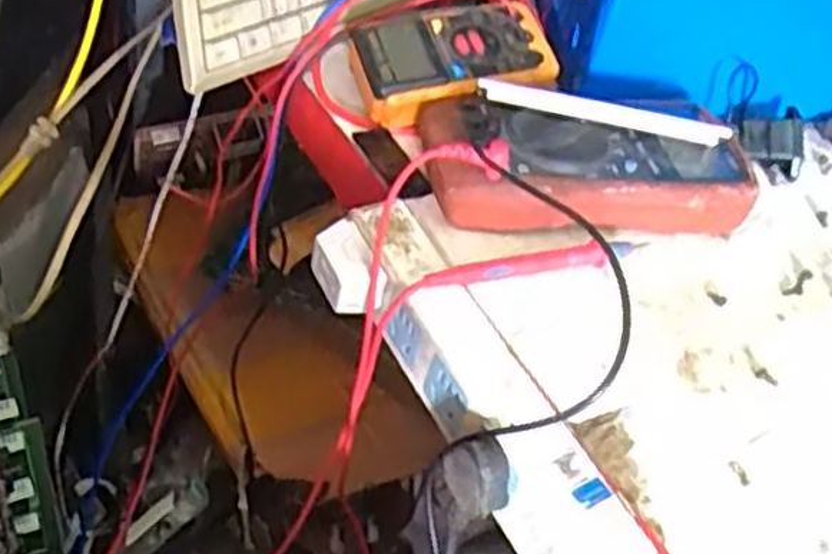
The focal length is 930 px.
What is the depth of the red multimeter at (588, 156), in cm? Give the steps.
Edge pixels: (427, 171), (756, 175)
True span ≈ 17.8 cm
Apparent span = sqrt((756 - 427)^2 + (175 - 171)^2) = 329 px
Distance from the camera = focal length * true span / apparent span = 930 * 17.8 / 329 = 50.3 cm
